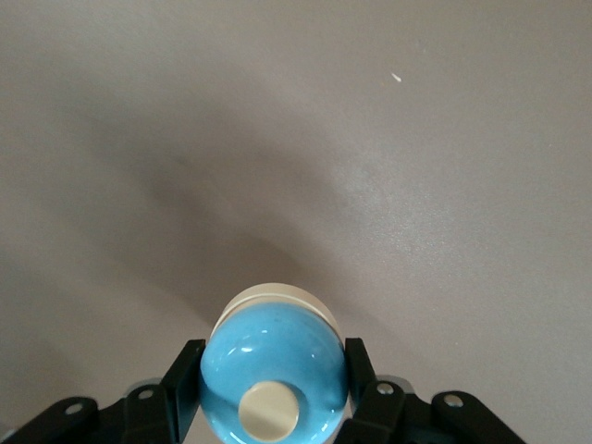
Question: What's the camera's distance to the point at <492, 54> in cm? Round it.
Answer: Estimated at 20 cm.

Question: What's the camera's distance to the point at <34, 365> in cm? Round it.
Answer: Estimated at 22 cm.

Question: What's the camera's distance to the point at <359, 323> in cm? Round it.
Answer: Estimated at 22 cm.

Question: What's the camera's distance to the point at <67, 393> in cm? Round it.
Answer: Estimated at 23 cm.

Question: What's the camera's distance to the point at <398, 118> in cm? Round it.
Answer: Estimated at 20 cm.

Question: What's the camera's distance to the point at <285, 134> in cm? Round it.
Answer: Estimated at 20 cm.

